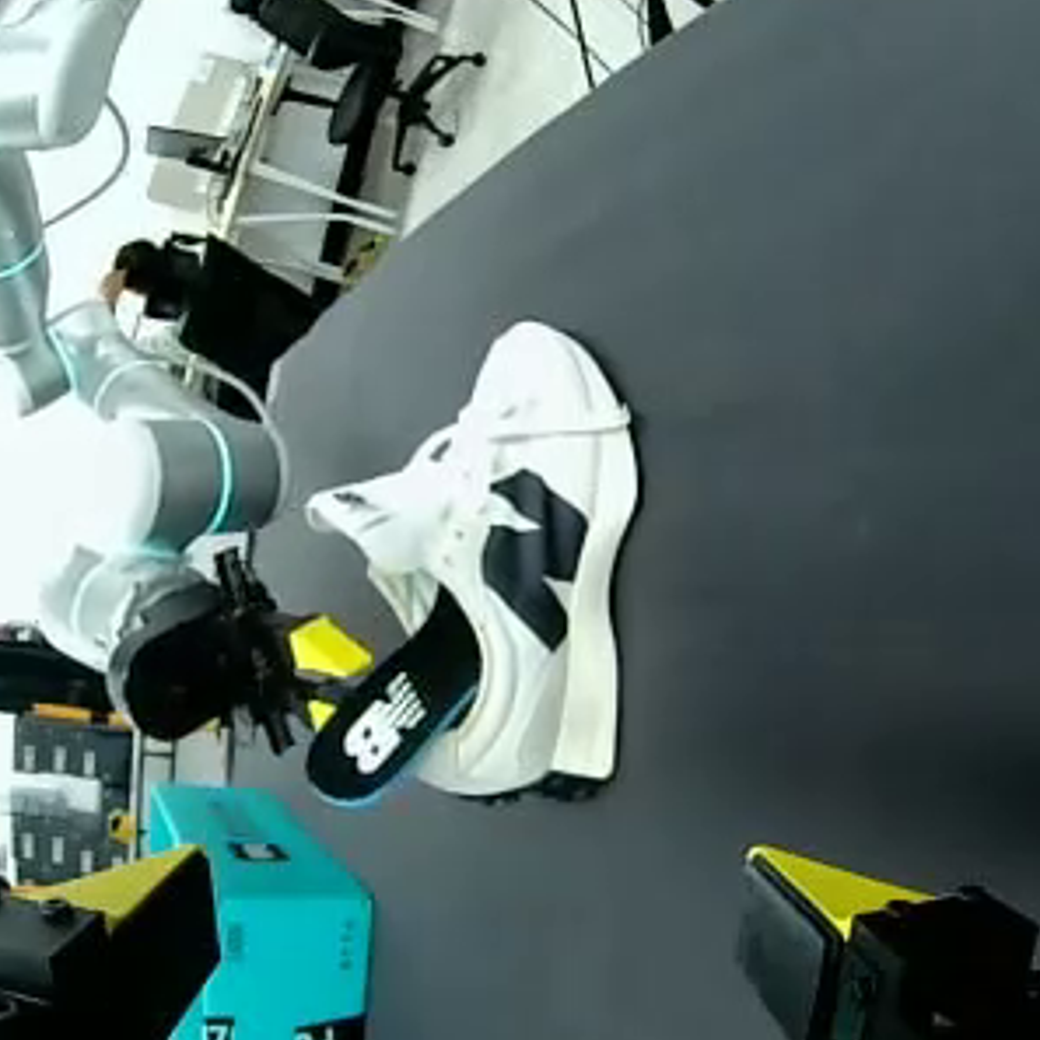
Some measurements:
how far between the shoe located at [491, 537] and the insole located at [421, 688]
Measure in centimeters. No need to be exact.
Just about 9 cm.
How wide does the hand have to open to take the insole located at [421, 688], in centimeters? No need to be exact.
Something like 5 cm.
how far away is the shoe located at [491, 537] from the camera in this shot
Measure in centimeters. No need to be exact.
I'd estimate 38 cm.
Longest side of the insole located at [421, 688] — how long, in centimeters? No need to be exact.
Roughly 12 cm.
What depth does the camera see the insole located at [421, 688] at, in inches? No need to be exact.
It's about 15 in away.
